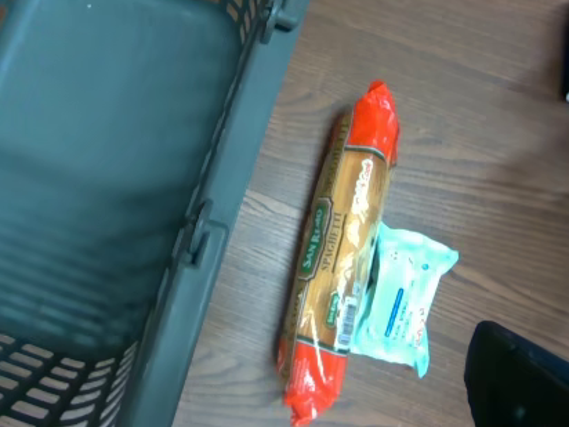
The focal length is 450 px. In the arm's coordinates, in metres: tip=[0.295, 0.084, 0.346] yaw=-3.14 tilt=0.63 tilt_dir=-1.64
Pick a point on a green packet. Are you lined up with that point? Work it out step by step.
Green packet: pixel (412, 260)
Where the gripper would land, going straight down: (203, 284)
Gap right in the picture ≈ 0.197 m
Gap up in the picture ≈ 0.024 m
Picture right, in the arm's axes = (cos(yaw), sin(yaw)) = (cos(-3.14), sin(-3.14)) = (-1.000, -0.002)
Picture up, in the arm's axes = (-sin(yaw), cos(yaw)) = (0.002, -1.000)
Move = gap right · picture right + gap up · picture up = 0.197 · (-1.000, -0.002) + 0.024 · (0.002, -1.000) = (-0.197, -0.024) m
Target = tip + move = (0.295, 0.084) + (-0.197, -0.024) = (0.098, 0.060) m
Distance to move = √((-0.197)² + (-0.024)²) = 0.198 m
Lined up (within 0.02 m)? 0.198 ≥ 0.02, so no
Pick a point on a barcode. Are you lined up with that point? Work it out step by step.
Barcode: pixel (348, 324)
Where the gripper would land, going straight down: (203, 284)
Gap right in the picture ≈ 0.126 m
Gap up in the picture ≈ -0.031 m
Picture right, in the arm's axes = (cos(yaw), sin(yaw)) = (cos(-3.14), sin(-3.14)) = (-1.000, -0.002)
Picture up, in the arm's axes = (-sin(yaw), cos(yaw)) = (0.002, -1.000)
Move = gap right · picture right + gap up · picture up = 0.126 · (-1.000, -0.002) + (-0.031) · (0.002, -1.000) = (-0.126, 0.031) m
Target = tip + move = (0.295, 0.084) + (-0.126, 0.031) = (0.169, 0.115) m
Distance to move = √((-0.126)² + 0.031²) = 0.130 m
Lined up (within 0.02 m)? 0.130 ≥ 0.02, so no
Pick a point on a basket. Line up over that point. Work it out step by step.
Basket: pixel (32, 80)
Where the gripper would land, going straight down: (203, 284)
Gap right in the picture ≈ -0.172 m
Gap up in the picture ≈ 0.195 m
Picture right, in the arm's axes = (cos(yaw), sin(yaw)) = (cos(-3.14), sin(-3.14)) = (-1.000, -0.002)
Picture up, in the arm's axes = (-sin(yaw), cos(yaw)) = (0.002, -1.000)
Move = gap right · picture right + gap up · picture up = -0.172 · (-1.000, -0.002) + 0.195 · (0.002, -1.000) = (0.172, -0.195) m
Target = tip + move = (0.295, 0.084) + (0.172, -0.195) = (0.467, -0.111) m
Distance to move = √(0.172² + (-0.195)²) = 0.260 m
Lined up already (within 0.02 m)? 0.260 ≥ 0.02, so no
